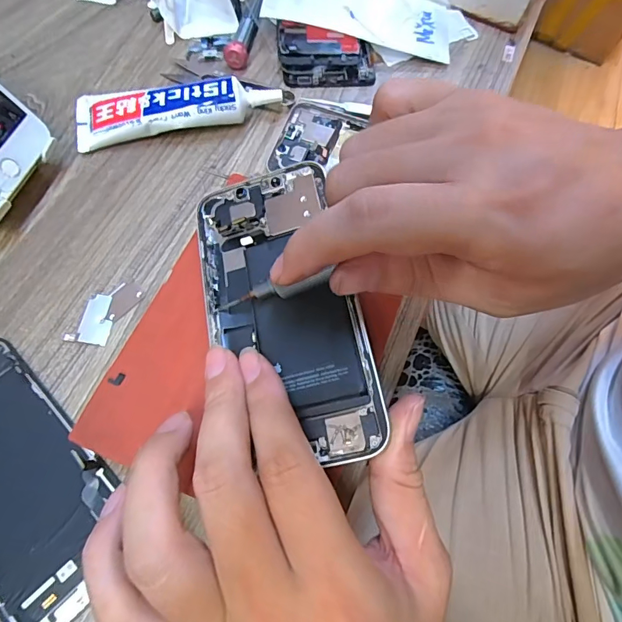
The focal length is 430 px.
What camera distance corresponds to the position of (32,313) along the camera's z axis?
9.70 inches

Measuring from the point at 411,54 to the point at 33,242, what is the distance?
310 mm

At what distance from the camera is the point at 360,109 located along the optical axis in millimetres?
316

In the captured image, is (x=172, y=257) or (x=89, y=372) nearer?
(x=89, y=372)

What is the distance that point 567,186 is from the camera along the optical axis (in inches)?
5.48

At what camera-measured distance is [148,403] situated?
0.628 ft

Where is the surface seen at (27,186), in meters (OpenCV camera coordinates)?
(-0.184, -0.080, 0.278)

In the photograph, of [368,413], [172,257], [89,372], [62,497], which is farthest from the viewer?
[172,257]

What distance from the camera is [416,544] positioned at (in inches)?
6.52

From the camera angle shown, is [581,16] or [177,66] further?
[581,16]

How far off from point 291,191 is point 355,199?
87mm

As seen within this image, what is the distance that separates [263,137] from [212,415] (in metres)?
0.218

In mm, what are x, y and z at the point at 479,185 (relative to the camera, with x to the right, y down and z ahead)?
(55, -41, 140)

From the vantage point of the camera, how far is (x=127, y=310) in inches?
9.88

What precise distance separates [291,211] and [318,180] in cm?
2.2

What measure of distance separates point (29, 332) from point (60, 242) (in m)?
0.060

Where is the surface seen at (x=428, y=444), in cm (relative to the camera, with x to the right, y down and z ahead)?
(12.4, 14.1, 45.4)

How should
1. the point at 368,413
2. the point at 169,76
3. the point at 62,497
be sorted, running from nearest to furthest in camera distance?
the point at 368,413 → the point at 62,497 → the point at 169,76

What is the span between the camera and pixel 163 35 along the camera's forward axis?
343 mm

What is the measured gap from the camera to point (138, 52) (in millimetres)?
336

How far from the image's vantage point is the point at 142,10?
358 millimetres

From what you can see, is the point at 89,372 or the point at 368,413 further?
the point at 89,372

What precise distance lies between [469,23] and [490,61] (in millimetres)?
44
